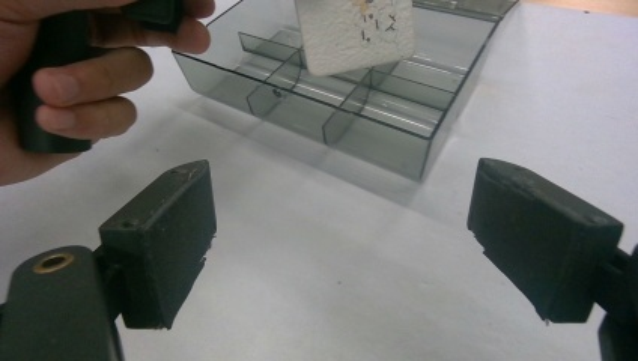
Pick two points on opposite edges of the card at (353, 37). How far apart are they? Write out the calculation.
Real size ≈ 5.2 cm
Edge pixels: (303, 37), (414, 37)
Size in pixels = 414 - 303 = 111 px
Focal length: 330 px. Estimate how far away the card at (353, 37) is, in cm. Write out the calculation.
Depth = focal length * real size / size in pixels = 330 * 5.2 / 111 = 15.5 cm
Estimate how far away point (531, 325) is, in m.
0.143
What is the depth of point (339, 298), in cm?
15.6
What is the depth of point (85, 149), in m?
0.143
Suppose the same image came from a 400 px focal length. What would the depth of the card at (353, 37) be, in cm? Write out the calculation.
Depth = focal length * real size / size in pixels = 400 * 5.2 / 111 = 18.7 cm
